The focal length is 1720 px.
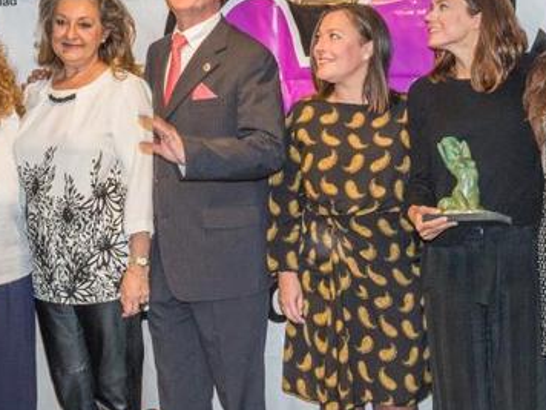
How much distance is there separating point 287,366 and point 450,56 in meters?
1.01

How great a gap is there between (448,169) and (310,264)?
522mm

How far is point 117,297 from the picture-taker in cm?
503

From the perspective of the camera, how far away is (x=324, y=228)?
482 centimetres

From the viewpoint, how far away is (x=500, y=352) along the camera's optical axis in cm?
461

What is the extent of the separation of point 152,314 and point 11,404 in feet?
1.70

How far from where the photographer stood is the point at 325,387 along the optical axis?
15.8 ft

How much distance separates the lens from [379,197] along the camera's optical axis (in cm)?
474

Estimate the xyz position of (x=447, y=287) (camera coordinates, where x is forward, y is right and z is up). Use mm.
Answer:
(4620, 469, -224)

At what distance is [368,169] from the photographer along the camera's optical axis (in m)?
4.74

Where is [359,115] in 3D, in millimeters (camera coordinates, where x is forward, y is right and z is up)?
(4779, 241, 247)

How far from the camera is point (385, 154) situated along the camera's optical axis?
15.6 feet

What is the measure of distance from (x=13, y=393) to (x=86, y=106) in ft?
2.89

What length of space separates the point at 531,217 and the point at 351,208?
506mm

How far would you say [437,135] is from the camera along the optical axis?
15.1ft

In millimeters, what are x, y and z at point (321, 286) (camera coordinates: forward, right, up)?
(4824, 135, -228)

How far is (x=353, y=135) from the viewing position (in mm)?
4767

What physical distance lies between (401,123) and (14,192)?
46.3 inches
